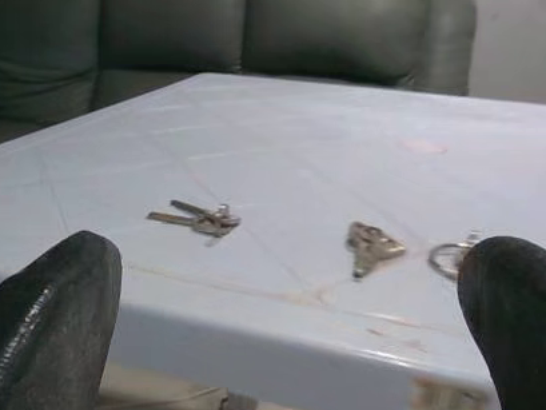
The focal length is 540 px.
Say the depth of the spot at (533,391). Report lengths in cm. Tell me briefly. Relative to the camera, the spot at (533,391) sits at a depth of 8.0 centimetres.
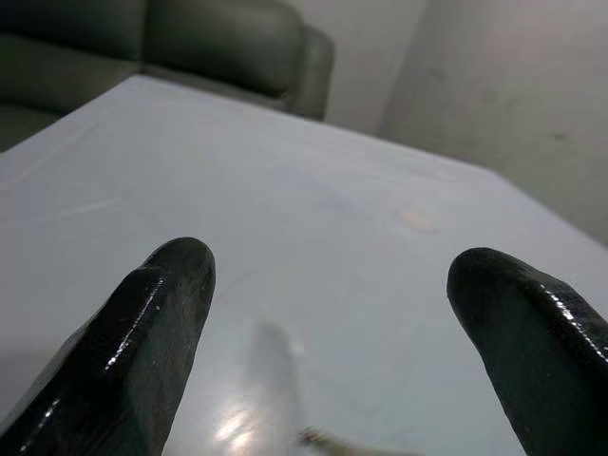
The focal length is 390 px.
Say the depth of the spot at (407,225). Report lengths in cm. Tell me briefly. Relative to the camera, the spot at (407,225) sits at a depth of 42.2 centimetres.
